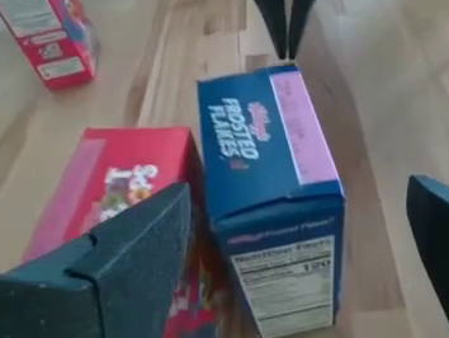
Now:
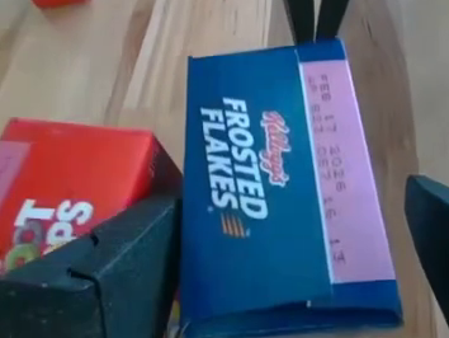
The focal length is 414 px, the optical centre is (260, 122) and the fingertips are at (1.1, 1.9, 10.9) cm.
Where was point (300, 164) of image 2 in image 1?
[276, 129]
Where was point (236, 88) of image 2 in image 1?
[232, 94]
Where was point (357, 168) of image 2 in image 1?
[311, 127]
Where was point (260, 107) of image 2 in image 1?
[247, 100]
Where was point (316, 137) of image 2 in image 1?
[284, 115]
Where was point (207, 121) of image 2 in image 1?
[213, 112]
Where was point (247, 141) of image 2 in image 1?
[241, 120]
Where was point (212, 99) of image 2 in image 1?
[215, 100]
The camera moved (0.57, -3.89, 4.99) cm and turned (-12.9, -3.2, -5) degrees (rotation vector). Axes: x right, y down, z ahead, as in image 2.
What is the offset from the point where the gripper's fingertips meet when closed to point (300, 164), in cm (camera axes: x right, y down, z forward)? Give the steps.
In image 1: (276, 129)
Lens distortion: small
With the camera's turn undone = (276, 129) rotated by (12.9, 3.2, 5) degrees = (303, 37)
Shift in y = 37 - 164 = -127 px
Pixels from centre = 37 - 122 = -85 px
Depth = (focal length * move down - pixels from centre * move ahead) / shift = (414 * (-3.89) - (-85) * 4.99) / (-127) = (-1610.46 - (-424.15)) / (-127) = -1186.31 / (-127) = 9.3 cm
Right of the camera = (x - centre x) * depth / focal length = (300 - 260) * 9.3 / 414 = 0.9 cm
Down from the camera = (y - centre y) * depth / focal length = (164 - 122) * 9.3 / 414 = 0.9 cm
Offset = (right, down, depth) - fingertips = (0.9, 0.9, 9.3) - (1.1, 1.9, 10.9) = (-0.2, -1.0, -1.6) cm
Between the fingers? maybe
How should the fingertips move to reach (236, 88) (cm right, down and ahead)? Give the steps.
In image 1: (232, 94)
Lens distortion: small
With the camera's turn undone = (232, 94) rotated by (12.9, 3.2, 5) degrees = (261, -4)
Shift in y = -4 - 88 = -92 px
Pixels from centre = -4 - 122 = -126 px
Depth = (focal length * move down - pixels from centre * move ahead) / shift = (414 * (-3.89) - (-126) * 4.99) / (-92) = (-1610.46 - (-628.74)) / (-92) = -981.72 / (-92) = 10.7 cm
Right of the camera = (x - centre x) * depth / focal length = (236 - 260) * 10.7 / 414 = -0.6 cm
Down from the camera = (y - centre y) * depth / focal length = (88 - 122) * 10.7 / 414 = -0.9 cm
Offset = (right, down, depth) - fingertips = (-0.6, -0.9, 10.7) - (1.1, 1.9, 10.9) = (-1.7, -2.8, -0.2) cm
Between the fingers? no
